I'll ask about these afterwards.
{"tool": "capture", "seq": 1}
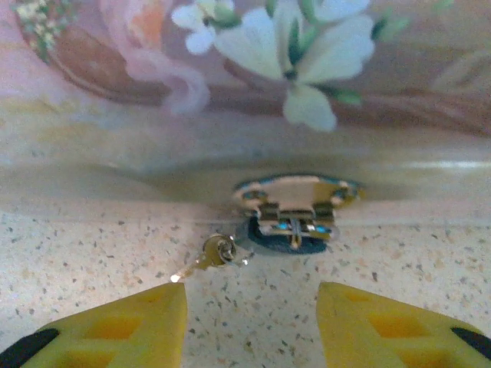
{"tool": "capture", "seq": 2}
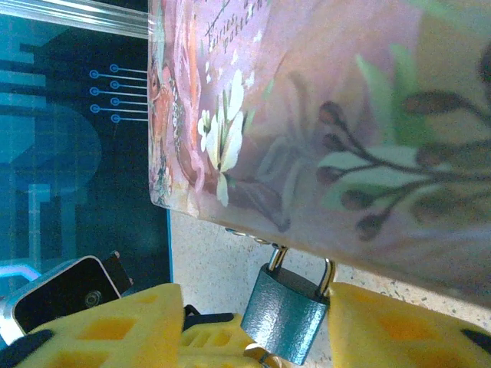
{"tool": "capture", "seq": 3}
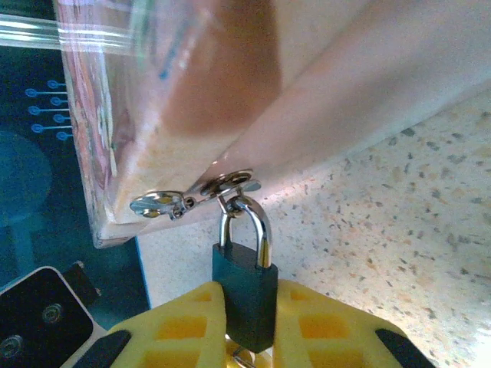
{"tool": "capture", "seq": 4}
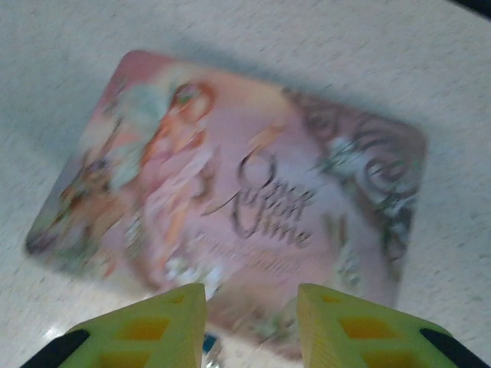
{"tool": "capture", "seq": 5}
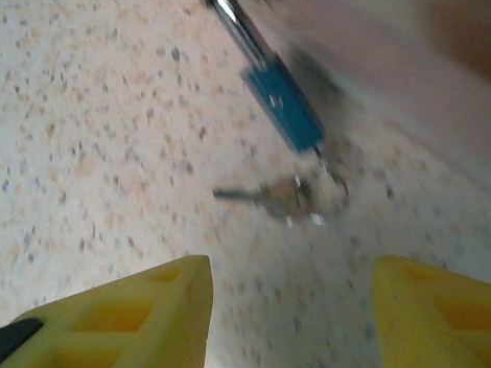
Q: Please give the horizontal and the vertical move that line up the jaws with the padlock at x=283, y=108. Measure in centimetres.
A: Move 0.2 cm left and 3.2 cm up to align with the padlock at x=283, y=108.
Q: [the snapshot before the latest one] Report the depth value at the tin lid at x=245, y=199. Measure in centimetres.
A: 20.5 cm or so.
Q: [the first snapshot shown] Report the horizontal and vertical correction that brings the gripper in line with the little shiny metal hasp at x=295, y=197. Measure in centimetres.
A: Correction is 0.8 cm right and 4.4 cm up.
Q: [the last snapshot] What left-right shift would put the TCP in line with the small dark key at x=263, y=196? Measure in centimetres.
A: Roughly 0.8 cm left.
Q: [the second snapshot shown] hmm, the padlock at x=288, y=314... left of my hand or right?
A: The answer is right.
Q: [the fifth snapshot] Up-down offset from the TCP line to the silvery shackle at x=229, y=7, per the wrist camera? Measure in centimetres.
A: It's 5.7 cm up.
